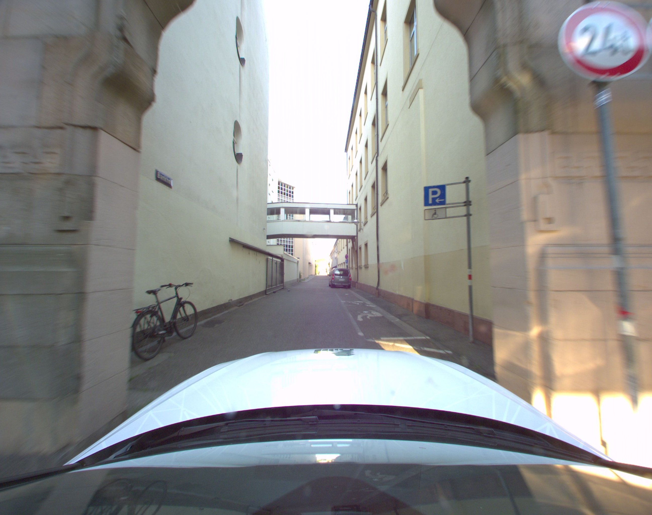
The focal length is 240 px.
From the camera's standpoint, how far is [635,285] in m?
1.86

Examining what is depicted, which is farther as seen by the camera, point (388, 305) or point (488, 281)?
point (388, 305)

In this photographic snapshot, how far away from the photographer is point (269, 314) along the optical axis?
7.73 meters

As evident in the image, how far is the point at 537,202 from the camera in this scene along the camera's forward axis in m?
2.00

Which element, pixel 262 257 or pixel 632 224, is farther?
pixel 262 257

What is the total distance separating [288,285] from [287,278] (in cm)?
94

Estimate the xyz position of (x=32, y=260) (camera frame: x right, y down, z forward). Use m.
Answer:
(-2.20, 0.03, 1.80)

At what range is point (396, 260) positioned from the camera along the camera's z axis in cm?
984

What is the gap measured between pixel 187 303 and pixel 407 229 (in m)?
6.84

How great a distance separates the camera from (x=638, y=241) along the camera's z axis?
1.99 metres

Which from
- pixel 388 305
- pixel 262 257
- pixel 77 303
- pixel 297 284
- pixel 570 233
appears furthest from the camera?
pixel 297 284

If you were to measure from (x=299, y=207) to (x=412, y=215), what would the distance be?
14265 millimetres

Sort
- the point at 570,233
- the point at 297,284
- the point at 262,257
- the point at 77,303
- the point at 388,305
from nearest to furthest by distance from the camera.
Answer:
1. the point at 77,303
2. the point at 570,233
3. the point at 388,305
4. the point at 262,257
5. the point at 297,284

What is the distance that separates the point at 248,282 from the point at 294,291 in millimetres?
6862

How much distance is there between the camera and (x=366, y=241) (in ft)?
54.2

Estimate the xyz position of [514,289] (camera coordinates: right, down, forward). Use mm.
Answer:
(1532, 276, 2036)

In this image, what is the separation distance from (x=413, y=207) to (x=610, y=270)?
5.93 m

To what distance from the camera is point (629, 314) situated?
6.10ft

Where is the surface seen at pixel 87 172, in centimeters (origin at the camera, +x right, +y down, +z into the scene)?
(-191, -65, 192)

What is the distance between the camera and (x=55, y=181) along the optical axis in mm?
1921

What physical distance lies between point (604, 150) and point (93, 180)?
420 cm

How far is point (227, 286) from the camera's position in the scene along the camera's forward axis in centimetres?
791

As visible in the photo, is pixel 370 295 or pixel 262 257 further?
pixel 370 295
